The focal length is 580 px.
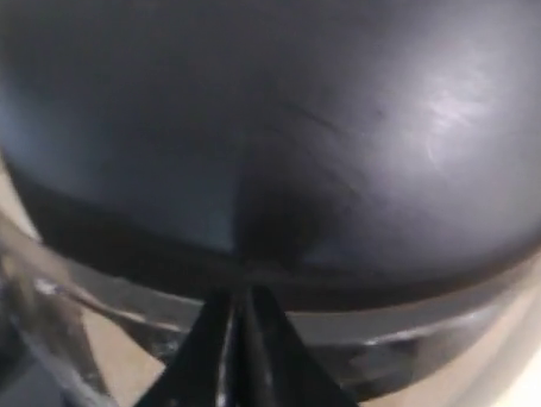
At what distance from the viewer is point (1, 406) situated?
0.533 m

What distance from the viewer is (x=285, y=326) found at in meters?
0.100

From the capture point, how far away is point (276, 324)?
3.97 inches

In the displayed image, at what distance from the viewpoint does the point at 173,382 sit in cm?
8.2

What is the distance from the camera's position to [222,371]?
0.286 ft

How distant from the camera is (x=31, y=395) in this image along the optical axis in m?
0.523
